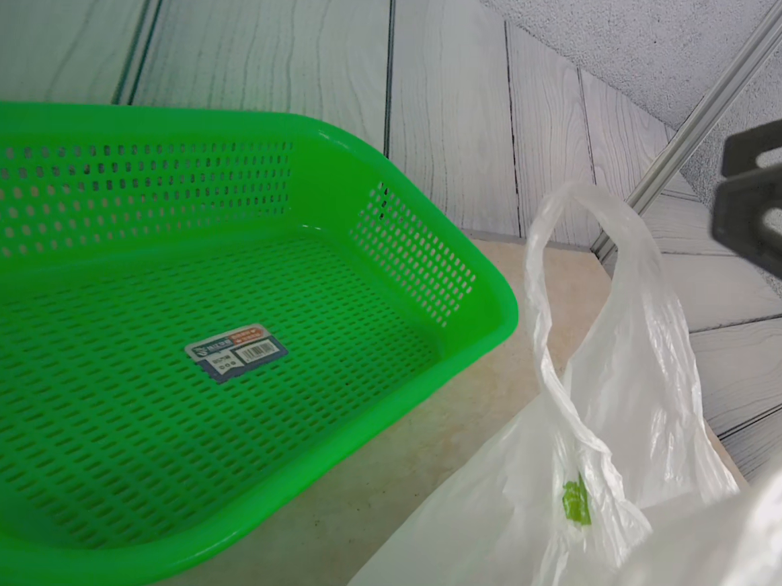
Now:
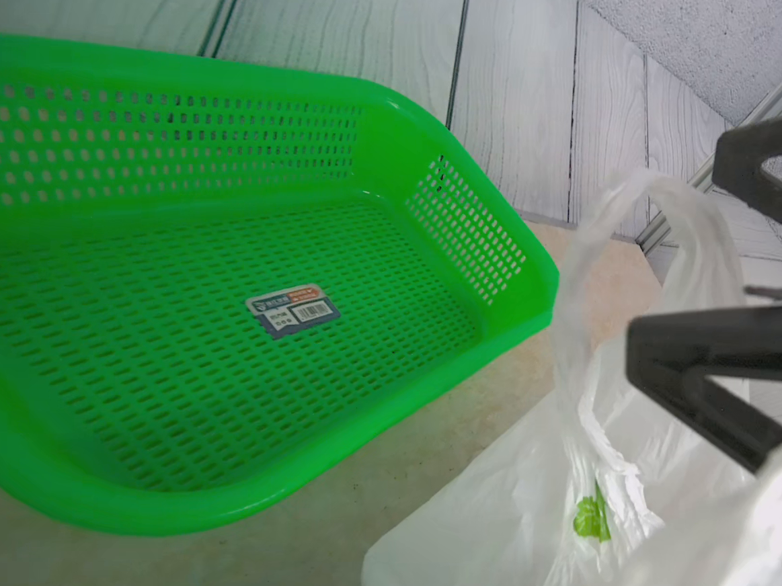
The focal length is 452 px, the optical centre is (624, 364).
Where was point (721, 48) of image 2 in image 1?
[653, 56]
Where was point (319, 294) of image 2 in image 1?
[263, 333]
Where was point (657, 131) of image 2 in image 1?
[600, 140]
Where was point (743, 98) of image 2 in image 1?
[680, 102]
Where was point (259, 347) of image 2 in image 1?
[203, 393]
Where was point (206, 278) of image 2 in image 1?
[140, 329]
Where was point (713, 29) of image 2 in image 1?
[642, 39]
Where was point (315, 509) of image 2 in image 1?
[276, 549]
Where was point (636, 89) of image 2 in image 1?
[574, 101]
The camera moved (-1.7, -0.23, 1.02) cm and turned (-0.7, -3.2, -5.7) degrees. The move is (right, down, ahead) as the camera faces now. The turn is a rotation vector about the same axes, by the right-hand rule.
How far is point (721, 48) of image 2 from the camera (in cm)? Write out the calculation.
Same point in image 1: (653, 56)
Lens distortion: small, but non-square pixels can throw off triangulation
Depth by eye ≈ 63.2 cm
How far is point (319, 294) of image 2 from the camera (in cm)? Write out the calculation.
Same point in image 1: (263, 333)
Lens distortion: small
With the camera's turn undone = (263, 333) rotated by (0.7, 3.2, 5.7) degrees = (307, 296)
Parallax in x = 307 - 319 = -12 px
Pixels from centre = 307 - 624 = -317 px
Depth = (focal length × move right - pixels from centre × move ahead) / parallax = (452 × (-1.7) - (-317) × 1.02) / (-12) = (-768.4 - (-323.34)) / (-12) = -445.06 / (-12) = 37.1 cm
